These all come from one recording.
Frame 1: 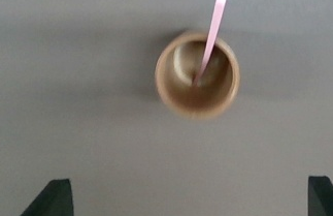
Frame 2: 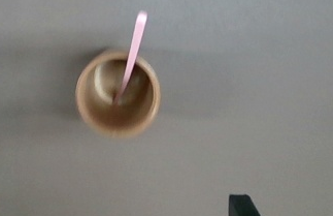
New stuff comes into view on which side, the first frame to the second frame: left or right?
right
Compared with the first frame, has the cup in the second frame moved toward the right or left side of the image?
left
